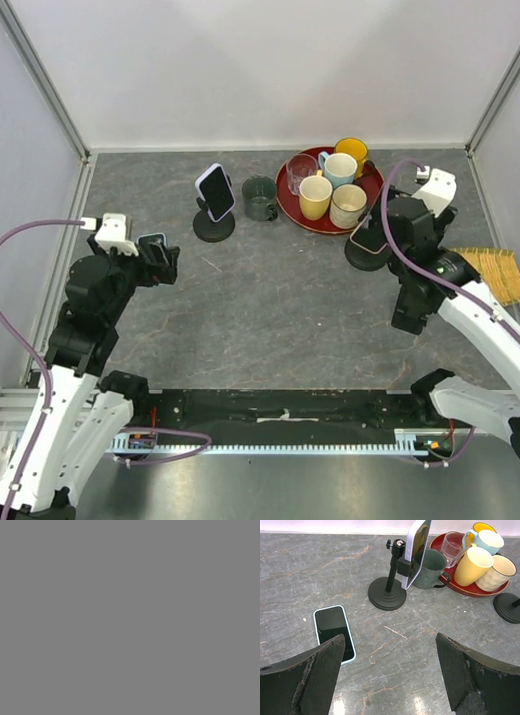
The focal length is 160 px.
forward gap from the gripper tips along the tool axis to the light blue case located at (349, 632) (millimetres)	139
the phone located at (418, 550) lateral position vs fingertips (millimetres; positive means right)	49
L/R offset from the gripper to the light blue case located at (349, 632) (millimetres; count right as positive)	-102
